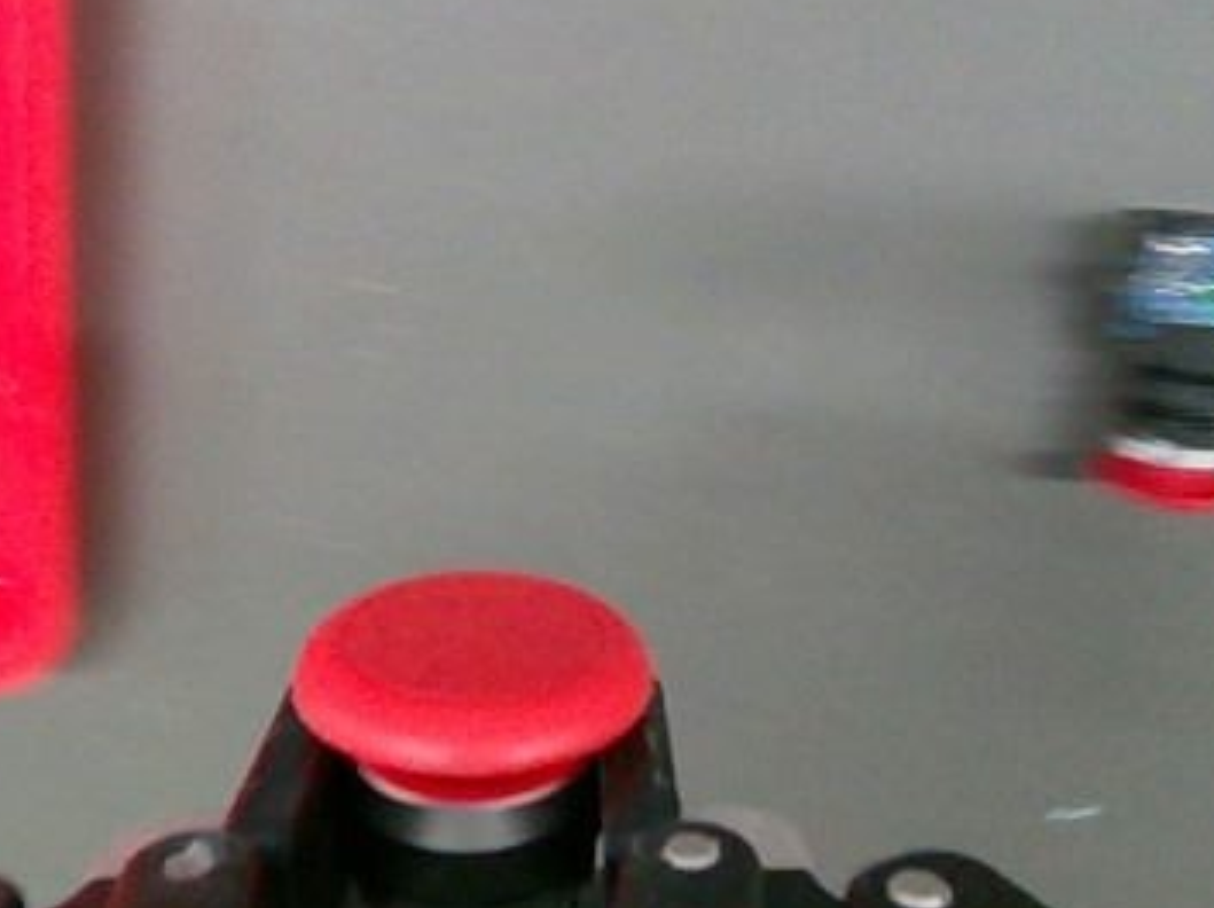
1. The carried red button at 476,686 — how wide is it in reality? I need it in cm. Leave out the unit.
3.9
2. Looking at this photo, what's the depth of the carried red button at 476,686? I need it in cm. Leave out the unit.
14.0
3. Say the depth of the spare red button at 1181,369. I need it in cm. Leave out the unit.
34.9
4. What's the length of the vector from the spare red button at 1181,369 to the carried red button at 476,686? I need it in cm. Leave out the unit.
27.2
